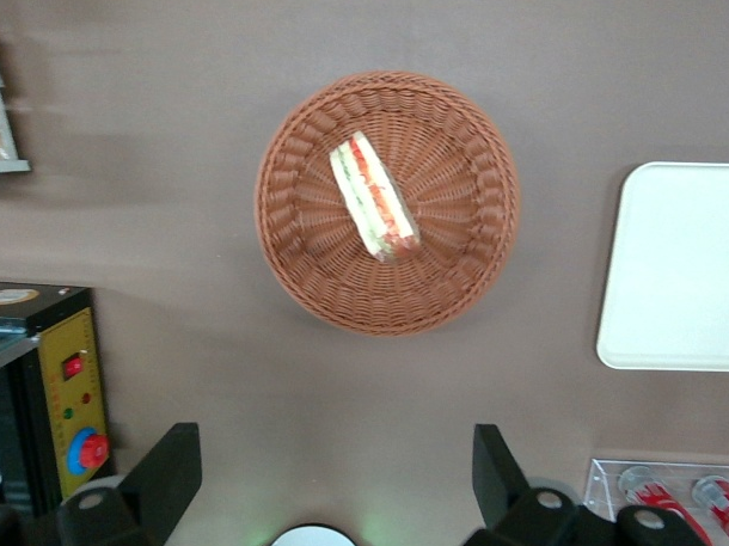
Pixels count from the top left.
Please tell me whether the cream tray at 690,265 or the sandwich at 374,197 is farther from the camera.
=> cream tray
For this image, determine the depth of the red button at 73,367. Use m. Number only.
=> 0.596
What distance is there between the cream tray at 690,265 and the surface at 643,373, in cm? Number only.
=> 15.3
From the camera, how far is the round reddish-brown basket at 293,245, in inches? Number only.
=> 22.1
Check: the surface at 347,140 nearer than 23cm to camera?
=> No
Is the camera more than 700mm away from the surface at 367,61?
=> No
